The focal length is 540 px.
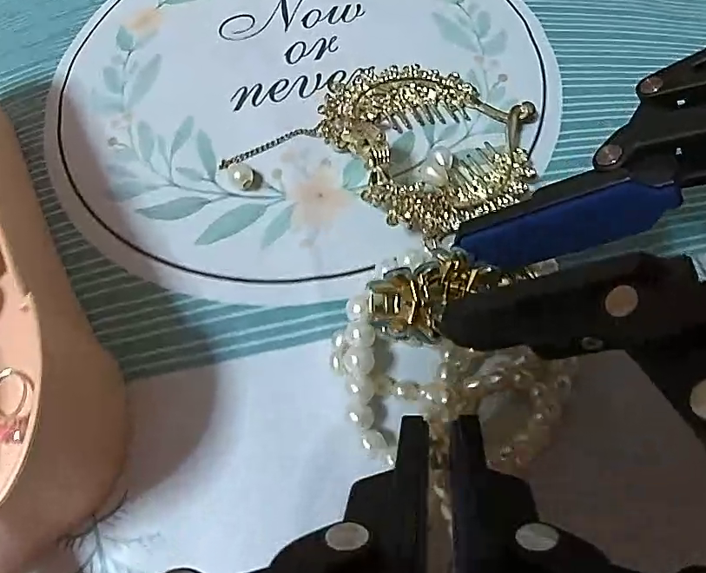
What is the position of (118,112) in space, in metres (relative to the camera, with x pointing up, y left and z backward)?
(0.064, 0.089, -0.179)

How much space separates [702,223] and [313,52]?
0.530 ft

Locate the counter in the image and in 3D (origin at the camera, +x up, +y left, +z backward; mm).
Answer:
(257,474), at (-50, 26, -135)

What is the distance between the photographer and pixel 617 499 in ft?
0.434

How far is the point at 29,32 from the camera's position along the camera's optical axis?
0.199 meters

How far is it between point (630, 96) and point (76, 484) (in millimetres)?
234

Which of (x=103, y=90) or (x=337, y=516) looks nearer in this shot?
(x=337, y=516)

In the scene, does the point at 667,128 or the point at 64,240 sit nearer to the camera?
the point at 667,128

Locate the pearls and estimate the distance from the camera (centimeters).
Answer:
(366, 365), 14.1 centimeters

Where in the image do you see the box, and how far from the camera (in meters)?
(23,266), 0.111 meters

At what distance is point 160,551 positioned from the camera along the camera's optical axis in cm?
12.6

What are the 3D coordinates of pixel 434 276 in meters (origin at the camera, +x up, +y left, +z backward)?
(0.003, -0.022, -0.144)

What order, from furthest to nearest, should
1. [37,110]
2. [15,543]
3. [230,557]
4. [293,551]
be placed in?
[37,110] → [230,557] → [15,543] → [293,551]

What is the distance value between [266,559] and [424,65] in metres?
0.174

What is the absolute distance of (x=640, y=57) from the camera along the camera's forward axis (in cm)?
20.1

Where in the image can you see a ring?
(9, 391)

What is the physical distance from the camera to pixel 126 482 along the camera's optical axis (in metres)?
0.133

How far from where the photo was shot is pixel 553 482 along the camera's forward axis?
134 mm

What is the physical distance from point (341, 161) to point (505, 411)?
0.307ft

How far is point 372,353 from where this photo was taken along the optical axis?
0.142 m

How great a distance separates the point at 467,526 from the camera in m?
0.085
